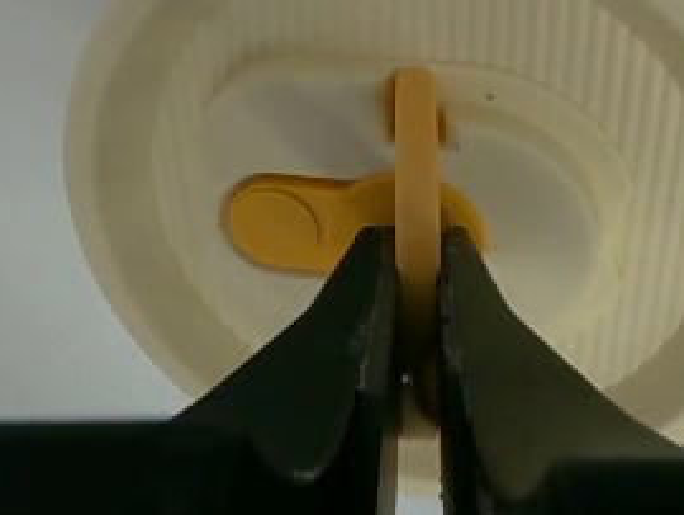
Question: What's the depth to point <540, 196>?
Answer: approx. 14.7 cm

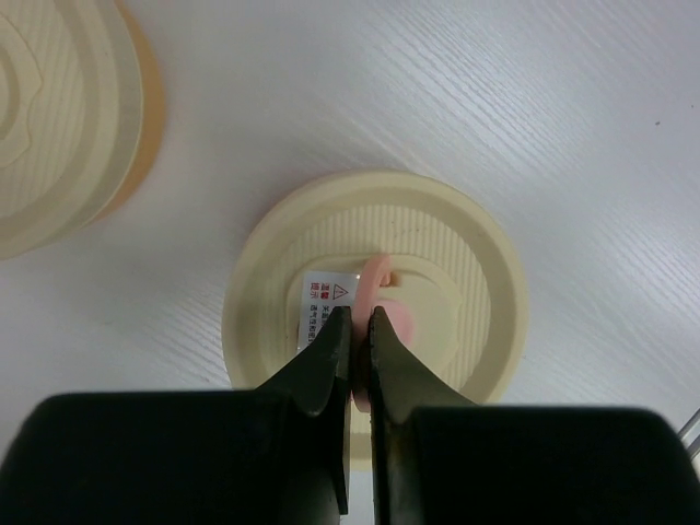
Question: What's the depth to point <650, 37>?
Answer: approx. 21.2 cm

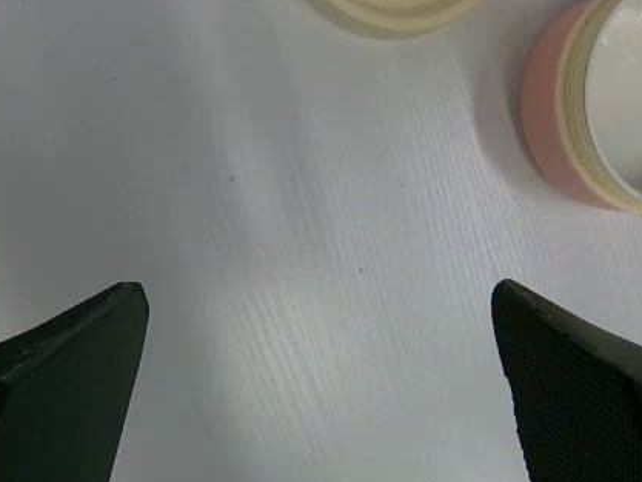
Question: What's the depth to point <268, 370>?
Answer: approx. 30.1 cm

